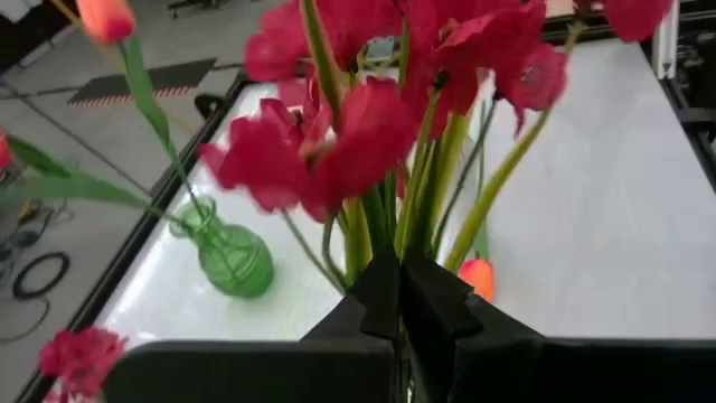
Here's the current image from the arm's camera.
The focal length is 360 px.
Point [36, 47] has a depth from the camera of 415.9 cm.
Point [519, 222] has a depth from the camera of 41.4 cm.
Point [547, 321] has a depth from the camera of 34.0 cm.
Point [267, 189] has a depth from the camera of 10.4 cm.
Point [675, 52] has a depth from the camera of 49.4 cm.
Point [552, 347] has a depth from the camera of 3.5 cm.
